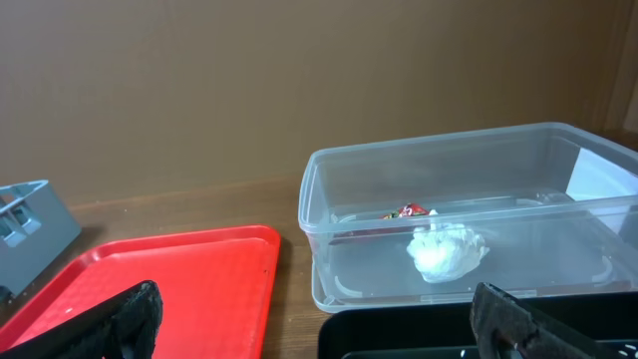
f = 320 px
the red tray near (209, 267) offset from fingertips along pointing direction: 0.257m
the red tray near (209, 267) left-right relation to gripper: Left
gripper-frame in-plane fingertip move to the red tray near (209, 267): 0.138m left, then 0.205m down
